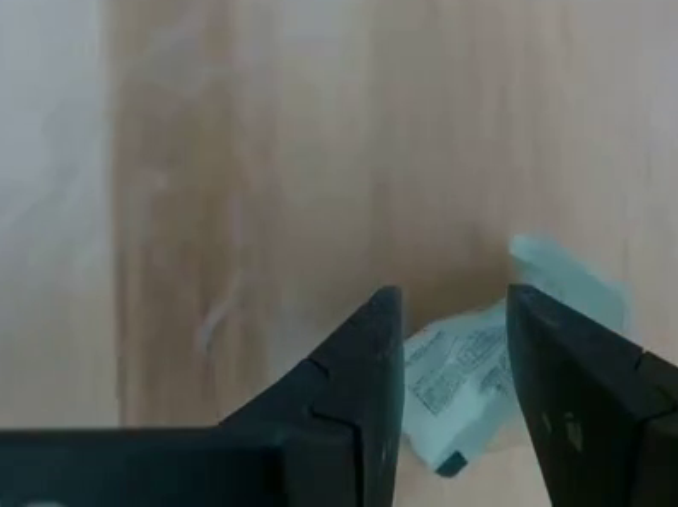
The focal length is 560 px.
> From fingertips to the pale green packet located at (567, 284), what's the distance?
34 mm
